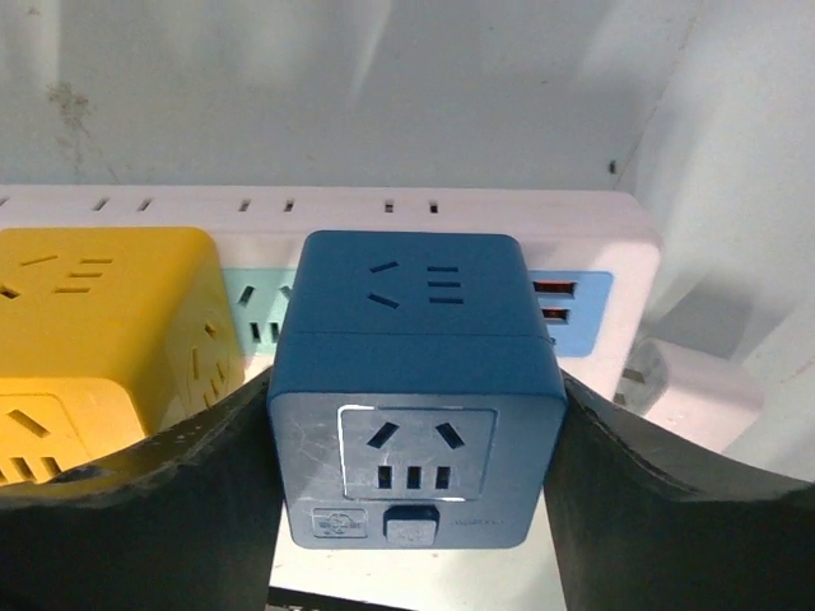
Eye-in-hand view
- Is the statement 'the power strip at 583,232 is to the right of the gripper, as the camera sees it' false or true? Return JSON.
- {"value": "true"}
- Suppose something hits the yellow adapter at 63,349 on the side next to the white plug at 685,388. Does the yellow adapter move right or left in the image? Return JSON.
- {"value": "left"}
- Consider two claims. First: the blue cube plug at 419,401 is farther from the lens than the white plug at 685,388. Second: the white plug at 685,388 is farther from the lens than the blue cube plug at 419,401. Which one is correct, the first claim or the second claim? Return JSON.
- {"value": "the second claim"}
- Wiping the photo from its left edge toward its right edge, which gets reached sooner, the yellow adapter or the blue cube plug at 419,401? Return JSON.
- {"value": "the yellow adapter"}
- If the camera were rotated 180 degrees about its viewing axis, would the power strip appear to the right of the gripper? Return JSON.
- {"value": "no"}
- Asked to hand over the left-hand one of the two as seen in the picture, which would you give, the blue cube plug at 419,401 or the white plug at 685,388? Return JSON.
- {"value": "the blue cube plug"}
